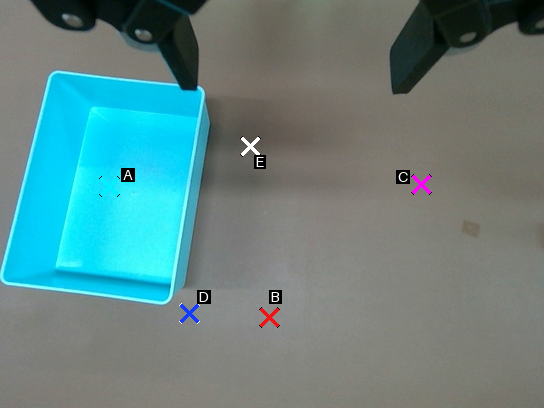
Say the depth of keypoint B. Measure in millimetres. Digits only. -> 528
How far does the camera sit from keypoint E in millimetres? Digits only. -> 571
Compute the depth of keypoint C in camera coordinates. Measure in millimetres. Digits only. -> 562
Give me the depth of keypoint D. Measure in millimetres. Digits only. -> 528
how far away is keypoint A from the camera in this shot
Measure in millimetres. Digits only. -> 559
